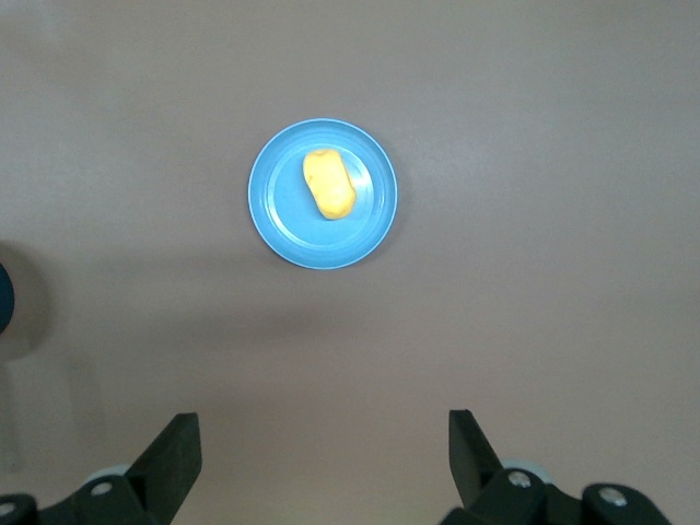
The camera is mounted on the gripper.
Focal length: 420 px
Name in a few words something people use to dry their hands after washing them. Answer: A hand towel
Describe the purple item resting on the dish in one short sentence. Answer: The item on the dish is yellow, not purple.
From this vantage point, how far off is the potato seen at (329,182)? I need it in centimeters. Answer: About 52.8 cm.
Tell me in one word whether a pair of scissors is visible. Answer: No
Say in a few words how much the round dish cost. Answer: Can't tell from the photo.
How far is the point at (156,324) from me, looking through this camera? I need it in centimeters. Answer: 60.8 cm from the camera.
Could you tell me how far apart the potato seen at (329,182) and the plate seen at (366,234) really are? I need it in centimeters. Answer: roughly 9.0 cm
